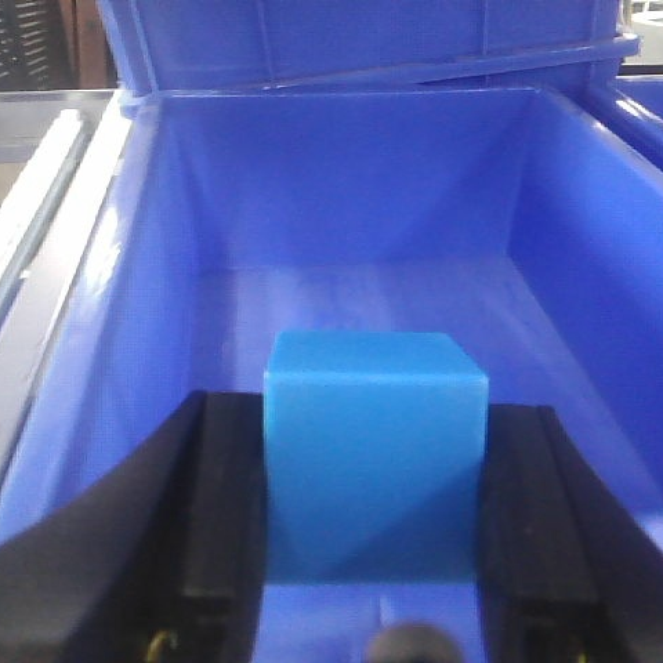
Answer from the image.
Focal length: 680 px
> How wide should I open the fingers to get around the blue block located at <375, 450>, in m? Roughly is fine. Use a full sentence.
The blue block located at <375, 450> is roughly 0.03 m across.
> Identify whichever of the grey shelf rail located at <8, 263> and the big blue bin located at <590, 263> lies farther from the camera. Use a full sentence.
Between the grey shelf rail located at <8, 263> and the big blue bin located at <590, 263>, the more distant from the lens is the grey shelf rail.
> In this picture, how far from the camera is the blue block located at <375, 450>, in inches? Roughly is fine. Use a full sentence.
From the viewpoint of this photo, the blue block located at <375, 450> is 4 in away.
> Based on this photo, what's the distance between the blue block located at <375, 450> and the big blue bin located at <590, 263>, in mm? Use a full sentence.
The estimated distance from the big blue bin located at <590, 263> to the blue block located at <375, 450> is 461 mm.
